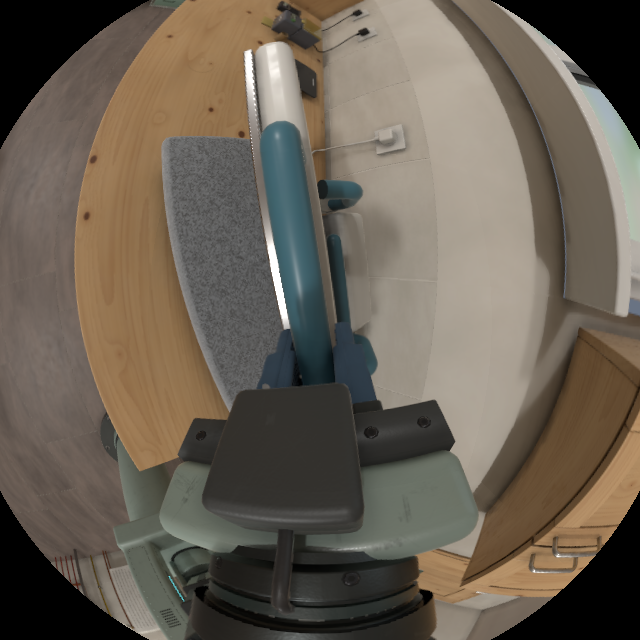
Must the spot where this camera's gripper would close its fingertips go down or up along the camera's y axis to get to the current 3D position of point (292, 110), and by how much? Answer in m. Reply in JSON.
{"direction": "up", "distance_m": 0.178}

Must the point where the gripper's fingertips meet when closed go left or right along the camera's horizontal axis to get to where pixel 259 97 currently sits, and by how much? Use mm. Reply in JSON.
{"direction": "left", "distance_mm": 49}

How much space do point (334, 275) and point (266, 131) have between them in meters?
0.203

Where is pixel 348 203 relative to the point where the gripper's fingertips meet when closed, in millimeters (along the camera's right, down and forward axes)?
(46, -195, 144)

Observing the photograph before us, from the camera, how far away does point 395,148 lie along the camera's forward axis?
407 mm

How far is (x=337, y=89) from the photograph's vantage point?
1.481 feet

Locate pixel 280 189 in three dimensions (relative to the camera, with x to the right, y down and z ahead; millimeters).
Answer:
(-18, -60, 87)

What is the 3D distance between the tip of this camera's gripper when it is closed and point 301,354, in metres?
0.039

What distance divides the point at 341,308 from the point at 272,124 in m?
0.232

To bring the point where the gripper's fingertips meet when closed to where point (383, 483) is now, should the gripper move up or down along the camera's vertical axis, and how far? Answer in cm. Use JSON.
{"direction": "down", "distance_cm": 2.7}

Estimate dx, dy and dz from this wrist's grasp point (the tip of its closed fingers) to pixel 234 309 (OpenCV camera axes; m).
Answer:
(-0.139, -0.033, 0.184)

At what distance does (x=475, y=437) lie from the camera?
0.400 meters

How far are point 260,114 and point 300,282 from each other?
0.164m

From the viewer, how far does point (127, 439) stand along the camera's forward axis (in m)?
0.263

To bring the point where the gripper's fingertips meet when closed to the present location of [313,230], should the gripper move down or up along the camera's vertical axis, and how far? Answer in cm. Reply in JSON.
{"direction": "up", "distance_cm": 5.9}

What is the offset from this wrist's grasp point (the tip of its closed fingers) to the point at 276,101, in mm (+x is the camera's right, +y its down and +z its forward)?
(-32, -188, -50)

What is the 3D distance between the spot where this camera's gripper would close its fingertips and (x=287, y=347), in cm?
3.2

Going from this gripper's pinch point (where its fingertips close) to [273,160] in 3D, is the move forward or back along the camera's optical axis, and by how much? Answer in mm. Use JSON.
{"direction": "back", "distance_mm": 76}

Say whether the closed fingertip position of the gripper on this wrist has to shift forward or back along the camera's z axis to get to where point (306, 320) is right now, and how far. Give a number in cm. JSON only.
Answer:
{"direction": "back", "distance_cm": 4.8}

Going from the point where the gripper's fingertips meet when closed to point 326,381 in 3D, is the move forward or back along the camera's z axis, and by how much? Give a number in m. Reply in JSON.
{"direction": "back", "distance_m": 0.032}
